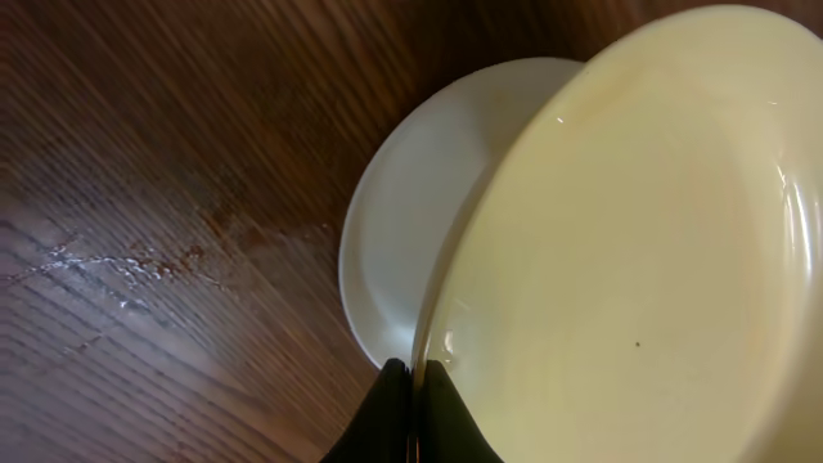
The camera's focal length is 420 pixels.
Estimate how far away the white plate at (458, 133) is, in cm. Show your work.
Real size ≈ 14.5 cm
Edge pixels: (351, 325), (506, 63)
Size in pixels = sqrt((506 - 351)^2 + (325 - 63)^2) = 304 px
Depth = focal length * real size / size in pixels = 420 * 14.5 / 304 = 20.0 cm
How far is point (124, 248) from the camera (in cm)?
18.0
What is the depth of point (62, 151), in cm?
16.1
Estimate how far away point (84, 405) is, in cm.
19.9
